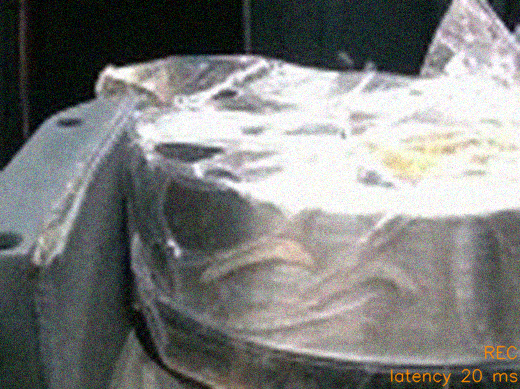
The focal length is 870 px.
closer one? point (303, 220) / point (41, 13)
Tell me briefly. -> Point (303, 220) is the nearer one.
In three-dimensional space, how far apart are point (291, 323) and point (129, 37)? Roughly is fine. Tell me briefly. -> I get 1.41 metres.
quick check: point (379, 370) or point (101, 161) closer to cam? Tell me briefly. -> point (379, 370)
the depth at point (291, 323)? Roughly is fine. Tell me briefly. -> Roughly 0.06 metres.
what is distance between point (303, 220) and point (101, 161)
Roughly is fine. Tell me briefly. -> My estimate is 0.03 metres.
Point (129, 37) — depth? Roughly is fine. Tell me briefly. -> It's about 1.43 metres away.
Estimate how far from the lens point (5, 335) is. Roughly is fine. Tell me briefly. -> About 0.07 metres from the camera.
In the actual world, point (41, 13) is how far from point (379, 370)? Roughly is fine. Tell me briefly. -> Straight line: 1.47 metres.
